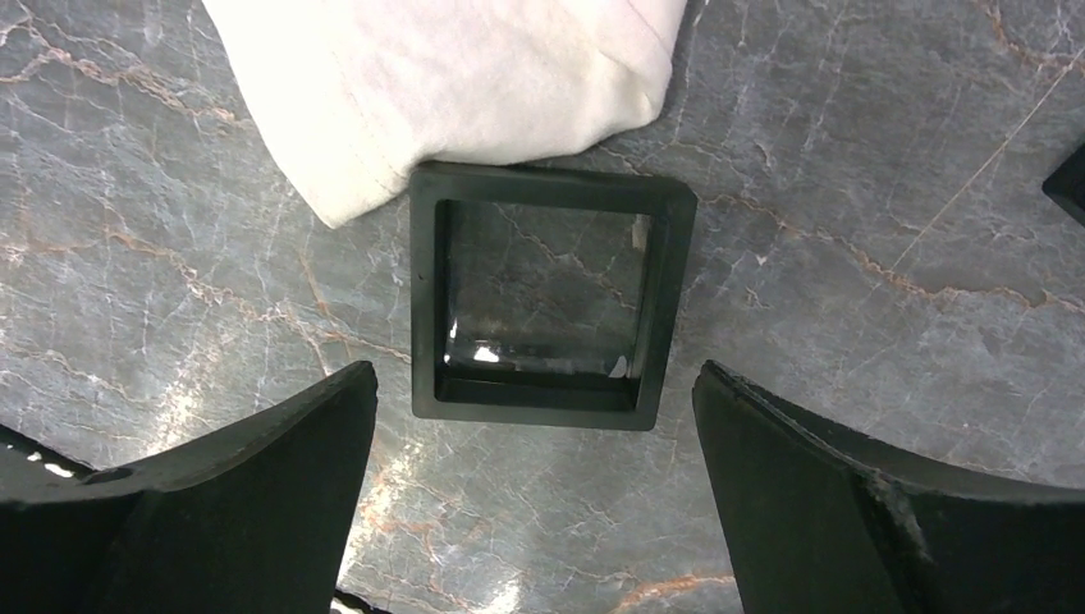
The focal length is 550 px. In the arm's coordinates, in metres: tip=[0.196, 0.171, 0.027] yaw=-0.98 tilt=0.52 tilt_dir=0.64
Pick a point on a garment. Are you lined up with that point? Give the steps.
Garment: pixel (389, 83)
Where the gripper would land: (536, 337)
Error right in the picture ≈ -0.034 m
Error up in the picture ≈ 0.072 m
Picture right, in the arm's axes = (cos(yaw), sin(yaw)) = (cos(-0.98), sin(-0.98)) = (0.557, -0.830)
Picture up, in the arm's axes = (-sin(yaw), cos(yaw)) = (0.830, 0.557)
Move = error right · picture right + error up · picture up = -0.034 · (0.557, -0.830) + 0.072 · (0.830, 0.557) = (0.041, 0.068) m
Goal = tip + move = (0.196, 0.171) + (0.041, 0.068) = (0.237, 0.239) m
Length of the move = √(0.041² + 0.068²) = 0.079 m
Lined up (within 0.02 m)? 0.079 ≥ 0.02, so no
